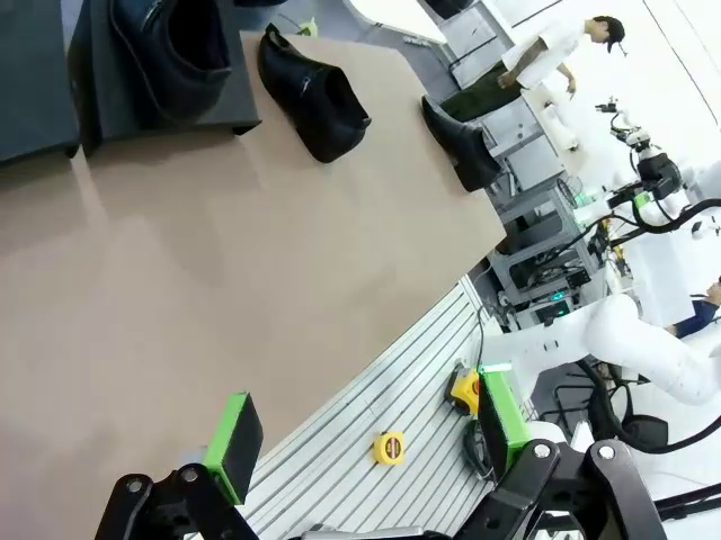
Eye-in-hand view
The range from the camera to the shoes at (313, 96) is 57.1 cm.
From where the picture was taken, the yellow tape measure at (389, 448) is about 68.4 cm away.
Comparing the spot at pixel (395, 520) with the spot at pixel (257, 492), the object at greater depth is the spot at pixel (395, 520).
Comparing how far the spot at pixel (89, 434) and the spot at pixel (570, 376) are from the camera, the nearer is the spot at pixel (89, 434).
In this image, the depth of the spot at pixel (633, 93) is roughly 296.3 cm.
